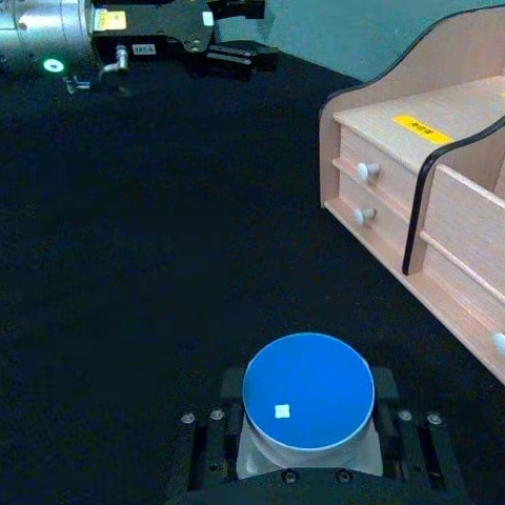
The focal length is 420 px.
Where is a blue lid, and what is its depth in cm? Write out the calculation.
Position in the image: (308, 394)
Edge pixels: (243, 391), (374, 391)
Span in the image = 374 - 243 = 131 px
Actual span ≈ 4.7 cm
Distance from the camera = focal length × actual span / span in the image = 420 × 4.7 / 131 = 15.1 cm
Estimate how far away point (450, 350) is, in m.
0.244
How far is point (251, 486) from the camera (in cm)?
10.2
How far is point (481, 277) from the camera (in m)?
0.225
